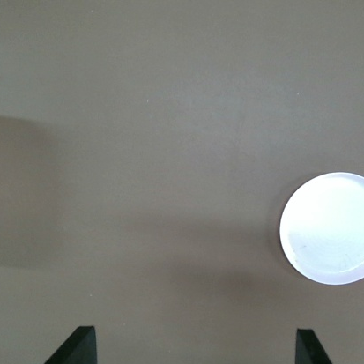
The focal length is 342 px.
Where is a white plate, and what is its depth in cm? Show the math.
Position in the image: (338, 228)
Opposite edges: (337, 173), (337, 284)
Apparent size = 284 - 173 = 111 px
Physical size ~ 18.6 cm
Depth = focal length * physical size / apparent size = 342 * 18.6 / 111 = 57.3 cm
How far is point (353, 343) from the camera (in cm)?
59.6
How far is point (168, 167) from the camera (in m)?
0.56
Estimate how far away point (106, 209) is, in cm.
57.9
